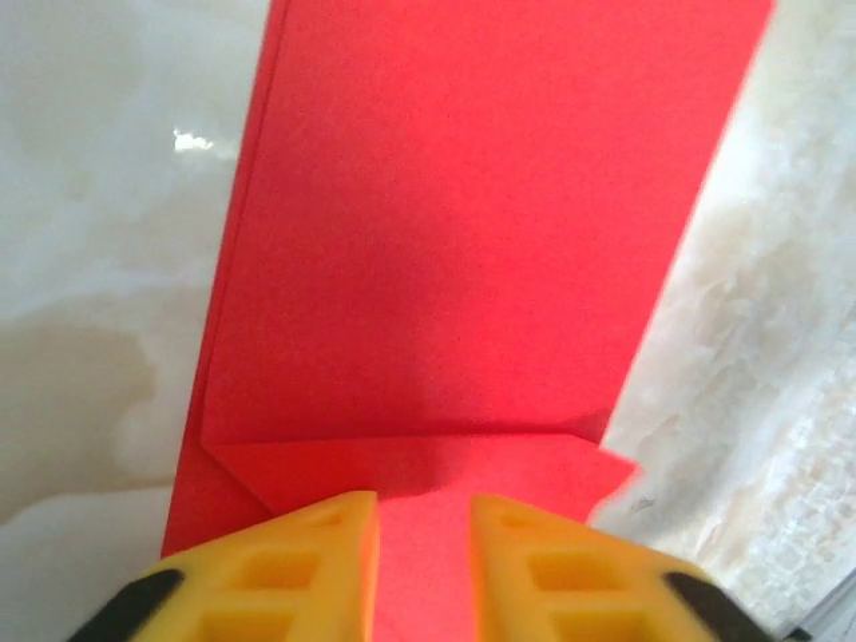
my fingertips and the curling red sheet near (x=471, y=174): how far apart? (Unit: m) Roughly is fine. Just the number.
0.06
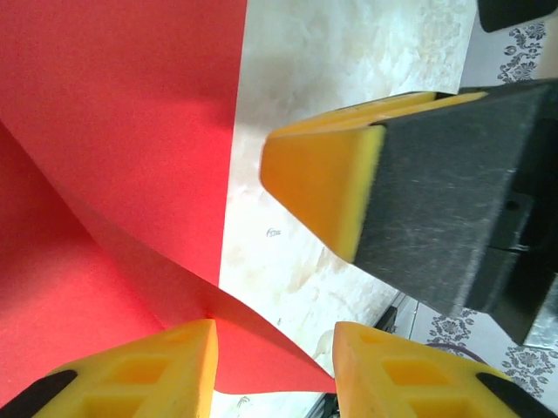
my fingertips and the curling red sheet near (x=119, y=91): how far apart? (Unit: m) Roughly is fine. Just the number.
0.08
